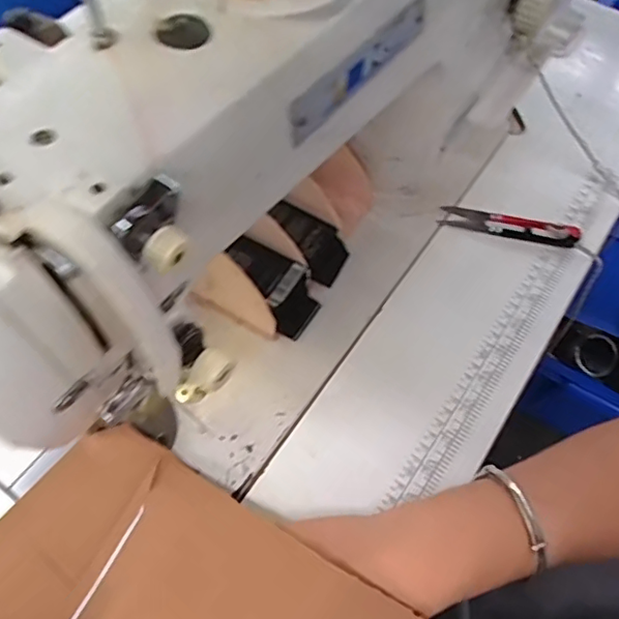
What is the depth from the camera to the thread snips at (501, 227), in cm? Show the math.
Edges: (444, 216), (580, 239)
True span across the view ≈ 10.7 cm
Span in the image = √((580 - 444)² + (239 - 216)²) = 138 px
Focal length ≈ 590 px
Depth = focal length × true span / span in the image = 590 × 10.7 / 138 = 45.7 cm
